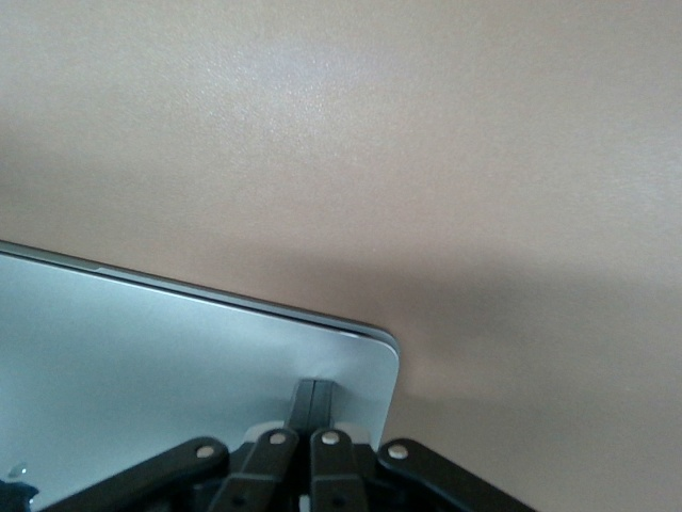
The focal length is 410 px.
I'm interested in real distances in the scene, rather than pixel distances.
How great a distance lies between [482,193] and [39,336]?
18.9 cm

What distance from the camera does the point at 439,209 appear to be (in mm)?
164

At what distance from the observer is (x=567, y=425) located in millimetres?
175

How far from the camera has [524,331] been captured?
6.67 inches

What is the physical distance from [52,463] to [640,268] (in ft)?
0.850

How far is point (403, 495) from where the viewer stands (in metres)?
0.103

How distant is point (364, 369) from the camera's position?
0.164m

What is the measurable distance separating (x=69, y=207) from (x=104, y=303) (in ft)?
0.142

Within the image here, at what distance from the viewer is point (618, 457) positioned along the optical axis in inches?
6.93

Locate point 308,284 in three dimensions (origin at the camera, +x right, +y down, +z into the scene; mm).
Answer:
(-14, 11, 170)

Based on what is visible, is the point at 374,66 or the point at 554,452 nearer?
the point at 374,66

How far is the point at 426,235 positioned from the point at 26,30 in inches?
6.95

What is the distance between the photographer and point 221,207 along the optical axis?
0.548 feet

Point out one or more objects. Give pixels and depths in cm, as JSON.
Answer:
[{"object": "lid", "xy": [161, 364], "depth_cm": 16.7}]

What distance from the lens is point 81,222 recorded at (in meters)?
0.171

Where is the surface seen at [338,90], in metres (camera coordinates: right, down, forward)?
(-0.002, -0.065, 0.159)
